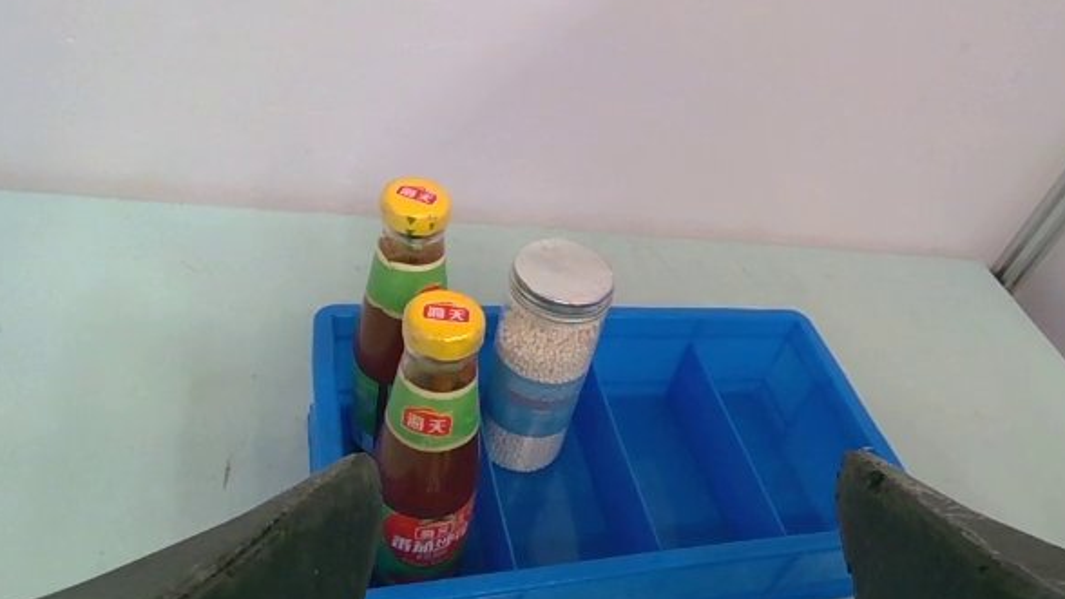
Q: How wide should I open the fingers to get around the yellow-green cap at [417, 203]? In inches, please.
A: The yellow-green cap at [417, 203]: about 1.3 in.
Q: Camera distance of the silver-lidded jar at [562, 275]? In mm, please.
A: I'd say 427 mm.
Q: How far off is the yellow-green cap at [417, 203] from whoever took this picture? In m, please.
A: Approximately 0.369 m.
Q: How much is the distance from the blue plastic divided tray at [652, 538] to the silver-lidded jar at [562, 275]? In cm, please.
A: I'd say 15.4 cm.
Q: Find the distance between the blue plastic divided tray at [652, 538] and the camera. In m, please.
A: The blue plastic divided tray at [652, 538] sits about 0.435 m away.
